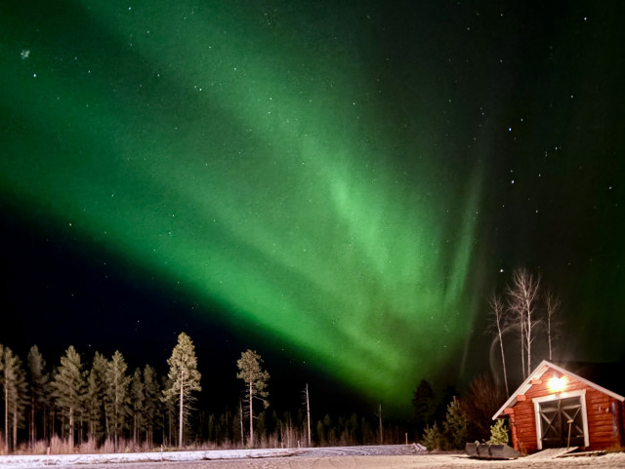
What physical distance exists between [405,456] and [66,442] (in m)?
33.3

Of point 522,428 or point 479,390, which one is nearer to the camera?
point 522,428

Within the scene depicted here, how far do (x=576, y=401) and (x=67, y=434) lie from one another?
54.7m

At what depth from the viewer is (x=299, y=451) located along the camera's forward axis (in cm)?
4656

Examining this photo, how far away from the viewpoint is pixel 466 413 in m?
43.3

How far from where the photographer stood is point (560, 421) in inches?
1208

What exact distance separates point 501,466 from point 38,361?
51.3 metres

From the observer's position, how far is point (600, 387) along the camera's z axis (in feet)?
92.3

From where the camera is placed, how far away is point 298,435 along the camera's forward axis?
69.2 metres

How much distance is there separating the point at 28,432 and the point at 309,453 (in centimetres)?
3824

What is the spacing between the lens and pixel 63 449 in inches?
1864

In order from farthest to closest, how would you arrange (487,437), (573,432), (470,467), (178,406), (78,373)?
(178,406) → (78,373) → (487,437) → (573,432) → (470,467)

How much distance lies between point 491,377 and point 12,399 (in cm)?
3957

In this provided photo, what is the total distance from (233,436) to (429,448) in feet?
115

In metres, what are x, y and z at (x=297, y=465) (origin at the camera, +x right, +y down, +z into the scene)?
(-0.67, 10.31, 30.89)

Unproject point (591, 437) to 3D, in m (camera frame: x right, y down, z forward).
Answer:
(11.47, 8.35, 28.52)

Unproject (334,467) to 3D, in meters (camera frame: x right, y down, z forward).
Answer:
(0.88, 9.40, 27.92)

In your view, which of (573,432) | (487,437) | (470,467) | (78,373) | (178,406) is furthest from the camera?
(178,406)

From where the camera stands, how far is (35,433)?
69.9m

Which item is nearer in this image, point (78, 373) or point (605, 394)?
point (605, 394)

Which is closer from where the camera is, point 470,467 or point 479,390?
point 470,467

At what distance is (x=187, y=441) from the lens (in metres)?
65.8

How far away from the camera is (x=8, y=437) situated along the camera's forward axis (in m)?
59.2
